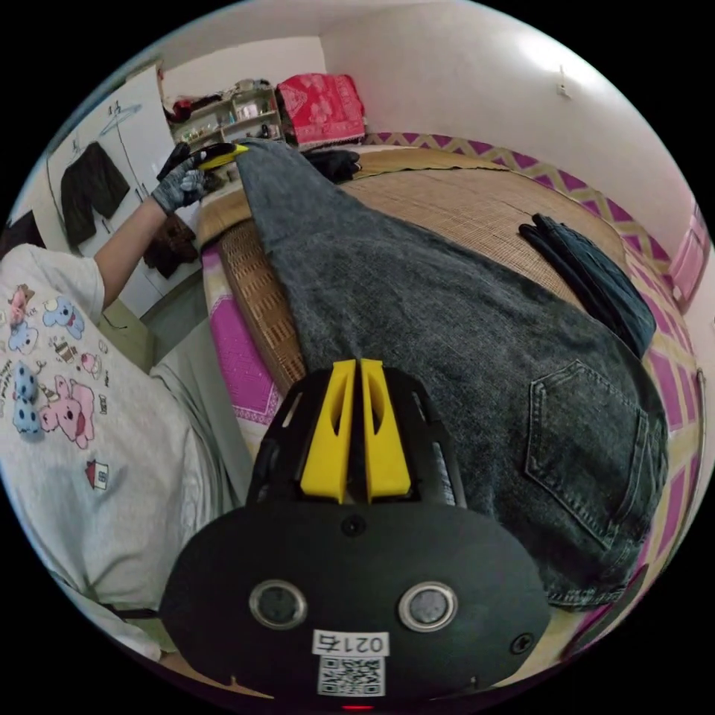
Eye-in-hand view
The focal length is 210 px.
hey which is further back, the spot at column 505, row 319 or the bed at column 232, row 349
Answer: The bed at column 232, row 349
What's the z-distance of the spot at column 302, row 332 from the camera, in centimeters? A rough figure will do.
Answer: 23 centimetres
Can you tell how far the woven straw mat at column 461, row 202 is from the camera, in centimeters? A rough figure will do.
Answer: 47 centimetres
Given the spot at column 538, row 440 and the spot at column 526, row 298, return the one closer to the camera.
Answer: The spot at column 538, row 440
